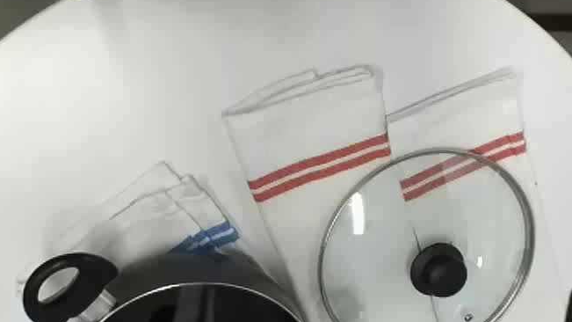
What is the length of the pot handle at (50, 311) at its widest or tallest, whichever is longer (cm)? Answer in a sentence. From one end to the other, the pot handle at (50, 311) is roughly 7.7 cm.
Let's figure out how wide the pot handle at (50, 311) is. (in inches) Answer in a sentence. The true width of the pot handle at (50, 311) is 2.1 in.
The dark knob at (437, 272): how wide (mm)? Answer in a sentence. The true width of the dark knob at (437, 272) is 57 mm.
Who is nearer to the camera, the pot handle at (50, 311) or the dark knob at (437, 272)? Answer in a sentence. Comparing the pot handle at (50, 311) with the dark knob at (437, 272), the nearer to the camera is the pot handle.
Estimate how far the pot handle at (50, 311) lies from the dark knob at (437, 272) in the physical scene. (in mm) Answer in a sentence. A string stretched from the dark knob at (437, 272) to the pot handle at (50, 311) would measure 385 mm.
